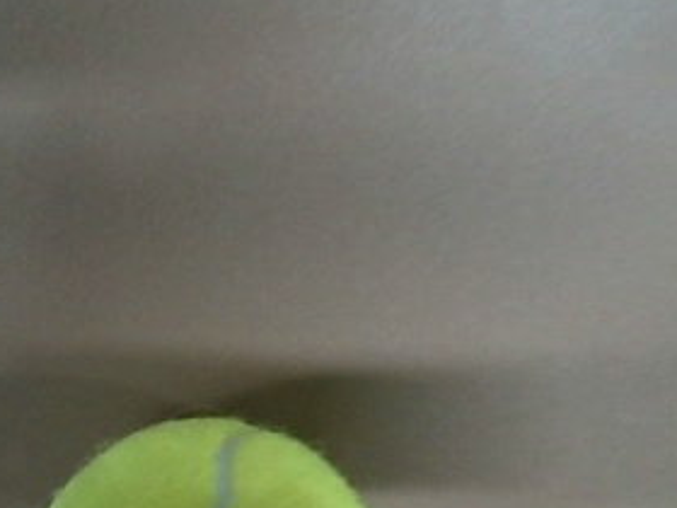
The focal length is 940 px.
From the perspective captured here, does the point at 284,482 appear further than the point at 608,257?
No

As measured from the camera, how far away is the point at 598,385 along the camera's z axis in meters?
0.20

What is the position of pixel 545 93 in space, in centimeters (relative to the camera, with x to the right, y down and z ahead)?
(3.8, -3.0, 18.1)

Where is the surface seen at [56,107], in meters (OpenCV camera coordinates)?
(-0.054, -0.028, 0.174)

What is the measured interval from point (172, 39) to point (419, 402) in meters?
0.09

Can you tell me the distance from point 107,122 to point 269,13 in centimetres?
3.7

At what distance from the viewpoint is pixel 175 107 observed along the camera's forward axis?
6.91 inches

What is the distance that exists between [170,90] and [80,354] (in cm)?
5.8

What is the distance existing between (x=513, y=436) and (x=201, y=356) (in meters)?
0.07

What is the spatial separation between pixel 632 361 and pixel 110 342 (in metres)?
0.11

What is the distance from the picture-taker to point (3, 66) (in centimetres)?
17.0

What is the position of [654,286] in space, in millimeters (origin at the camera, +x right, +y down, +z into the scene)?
(62, 6, 195)

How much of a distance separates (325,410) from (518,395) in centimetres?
4.0

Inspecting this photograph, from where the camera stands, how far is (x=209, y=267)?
0.19 m

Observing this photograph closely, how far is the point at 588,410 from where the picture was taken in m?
0.20

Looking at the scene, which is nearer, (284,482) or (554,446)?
(284,482)

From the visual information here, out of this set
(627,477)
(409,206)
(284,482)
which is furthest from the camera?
(627,477)

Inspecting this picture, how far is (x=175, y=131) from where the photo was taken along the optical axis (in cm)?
17.7

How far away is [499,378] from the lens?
7.83 inches

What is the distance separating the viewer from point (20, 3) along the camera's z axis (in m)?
0.17

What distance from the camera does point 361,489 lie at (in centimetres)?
20.5

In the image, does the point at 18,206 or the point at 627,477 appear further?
the point at 627,477

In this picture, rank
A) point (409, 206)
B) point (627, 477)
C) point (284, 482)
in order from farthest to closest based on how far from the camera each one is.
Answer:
point (627, 477) > point (409, 206) > point (284, 482)
